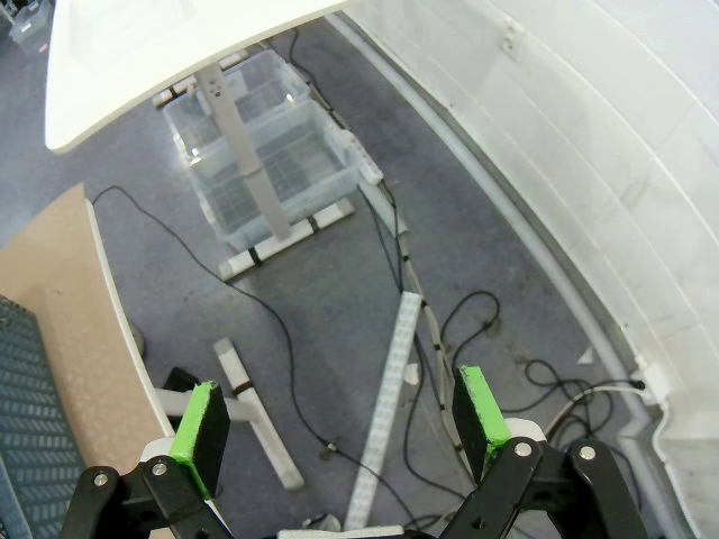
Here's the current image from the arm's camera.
Which of these two is further from the camera: pixel 400,363, pixel 654,180? Answer: Pixel 400,363.
Estimate the true distance between pixel 702,367 and pixel 498,522. Measure in cm. No need to be exact. Answer: Roughly 115 centimetres in a straight line.
Let me know the depth of pixel 498,522. Measure in cm. No need to be exact. Answer: Approximately 7 centimetres.
How far off is pixel 702,367 from whoever took this picture in cm? No need to be exact. Answer: It's 79 centimetres away.
What's the distance to pixel 683,327 from the camera position in cm? No need to be exact. Answer: That's 82 centimetres.
Check which of pixel 426,101 and pixel 129,446 is farther from the camera. Answer: Pixel 426,101.
What distance separates pixel 654,180 from pixel 400,363 in cm? No need to be exact. Answer: Looks like 86 centimetres.
